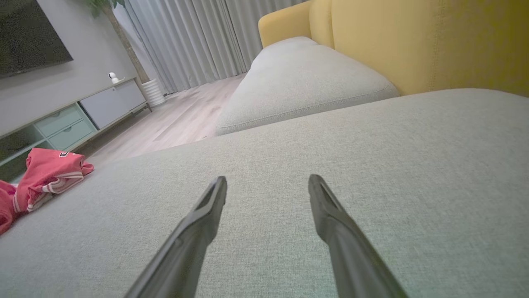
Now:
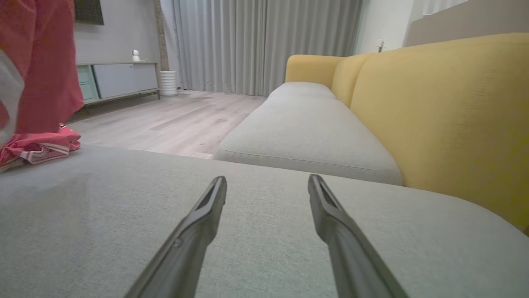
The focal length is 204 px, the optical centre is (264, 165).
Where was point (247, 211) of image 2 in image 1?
[248, 161]
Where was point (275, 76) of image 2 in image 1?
[252, 48]
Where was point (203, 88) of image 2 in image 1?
[188, 86]
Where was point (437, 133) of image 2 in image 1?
[419, 33]
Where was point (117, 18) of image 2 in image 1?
[82, 48]
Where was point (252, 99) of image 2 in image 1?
[238, 78]
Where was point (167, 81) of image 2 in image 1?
[152, 92]
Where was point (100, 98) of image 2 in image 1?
[98, 130]
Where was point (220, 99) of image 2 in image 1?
[207, 90]
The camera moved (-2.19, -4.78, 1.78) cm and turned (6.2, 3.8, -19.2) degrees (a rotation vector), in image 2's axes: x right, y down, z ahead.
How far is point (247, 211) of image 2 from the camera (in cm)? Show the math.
Match in image 1: (248, 161)
Lens distortion: small
Corrected for the turn = (248, 161) rotated by (-6.2, -3.8, 19.2) degrees = (233, 175)
Disparity in y = 175 - 211 = -36 px
Pixels from centre = 175 - 165 = 10 px
Depth = (focal length * move down - pixels from centre * move ahead) / disparity = (204 * (-4.78) - 10 * 1.78) / (-36) = (-975.12 - 17.8) / (-36) = -992.92 / (-36) = 27.6 cm
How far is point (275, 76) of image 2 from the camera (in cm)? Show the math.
Match in image 1: (252, 48)
Lens distortion: small
Corrected for the turn = (252, 48) rotated by (-6.2, -3.8, 19.2) degrees = (273, 76)
Disparity in x = 273 - 275 = -2 px, too small to triangulate
Depth ~ 351.9 cm
